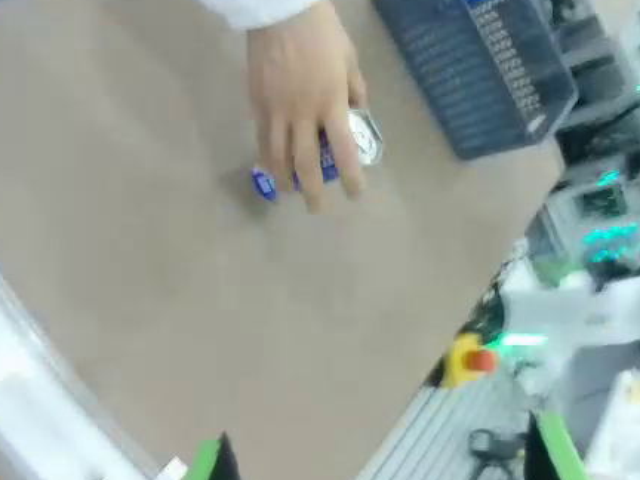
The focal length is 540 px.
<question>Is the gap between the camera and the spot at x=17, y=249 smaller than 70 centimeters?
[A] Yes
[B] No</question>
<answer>A</answer>
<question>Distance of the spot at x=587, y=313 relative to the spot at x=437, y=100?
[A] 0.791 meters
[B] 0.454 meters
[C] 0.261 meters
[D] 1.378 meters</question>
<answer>B</answer>
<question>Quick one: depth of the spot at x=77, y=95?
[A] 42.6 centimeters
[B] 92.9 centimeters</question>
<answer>A</answer>
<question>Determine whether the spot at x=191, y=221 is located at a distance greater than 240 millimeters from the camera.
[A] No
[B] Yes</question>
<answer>B</answer>
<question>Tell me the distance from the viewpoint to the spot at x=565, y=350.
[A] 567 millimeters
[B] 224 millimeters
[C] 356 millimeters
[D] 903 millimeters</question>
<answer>D</answer>
